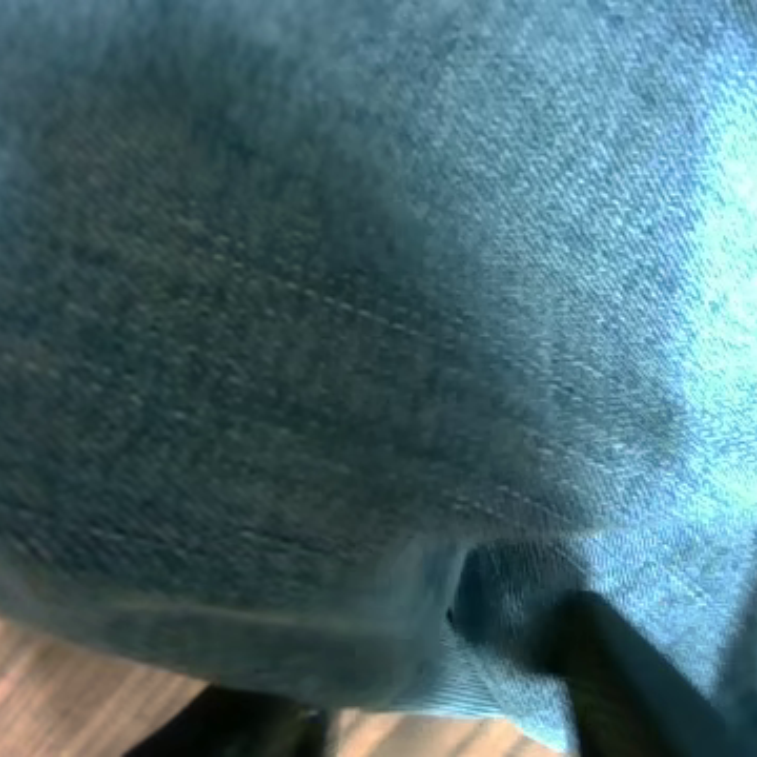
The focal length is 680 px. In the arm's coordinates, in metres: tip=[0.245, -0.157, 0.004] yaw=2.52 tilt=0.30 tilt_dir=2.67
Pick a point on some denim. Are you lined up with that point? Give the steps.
Denim: pixel (352, 318)
Spot straight below the gripper: (438, 602)
Offset right in the image ≈ -0.009 m
Offset up in the image ≈ 0.042 m
Image right, in the arm's axes = (cos(yaw), sin(yaw)) = (cos(2.52), sin(2.52)) = (-0.813, 0.582)
Image up, in the arm's axes = (-sin(yaw), cos(yaw)) = (-0.582, -0.813)
Move = offset right · image right + offset up · image up = -0.009 · (-0.813, 0.582) + 0.042 · (-0.582, -0.813) = (-0.017, -0.039) m
Goal = tip + move = (0.245, -0.157) + (-0.017, -0.039) = (0.228, -0.196) m
Length of the move = √((-0.017)² + (-0.039)²) = 0.043 m
Lined up (within 0.02 m)? 0.043 ≥ 0.02, so no
